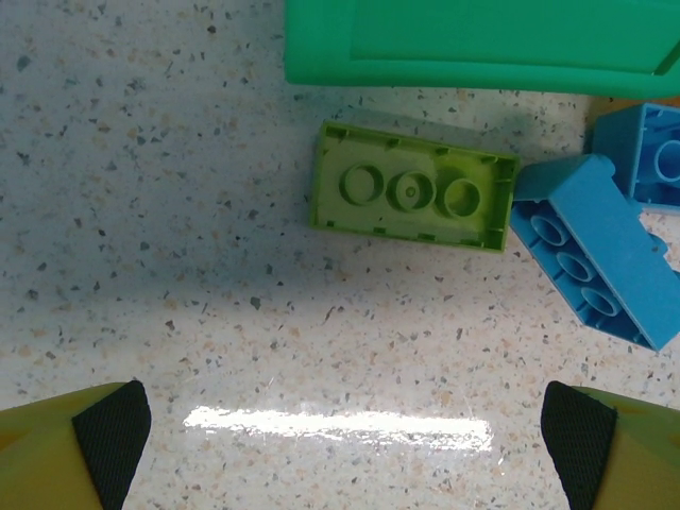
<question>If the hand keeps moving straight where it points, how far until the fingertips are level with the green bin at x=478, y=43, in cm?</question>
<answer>4.9</answer>
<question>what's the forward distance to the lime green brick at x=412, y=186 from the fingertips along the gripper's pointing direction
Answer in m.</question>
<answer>0.059</answer>
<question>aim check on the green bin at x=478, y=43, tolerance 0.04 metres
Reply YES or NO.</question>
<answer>NO</answer>
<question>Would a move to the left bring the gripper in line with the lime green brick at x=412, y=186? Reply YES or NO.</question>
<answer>NO</answer>
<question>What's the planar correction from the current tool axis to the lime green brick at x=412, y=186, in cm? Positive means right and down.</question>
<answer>(2.1, -3.2)</answer>
